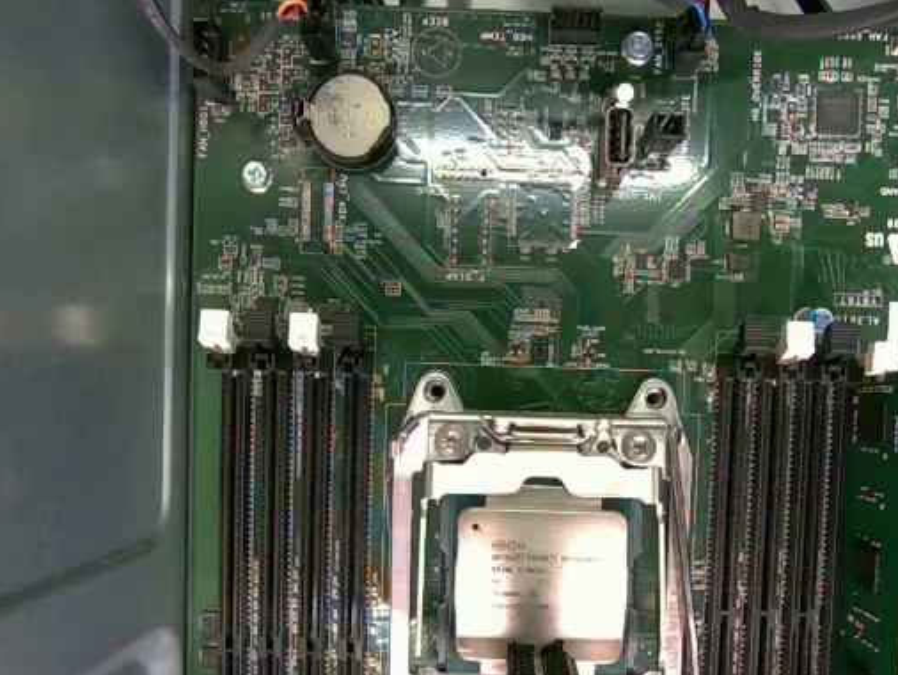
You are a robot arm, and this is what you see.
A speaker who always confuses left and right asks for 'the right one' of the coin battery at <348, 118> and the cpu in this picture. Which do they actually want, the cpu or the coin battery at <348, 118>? the coin battery
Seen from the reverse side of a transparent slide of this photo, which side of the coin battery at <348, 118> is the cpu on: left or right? left
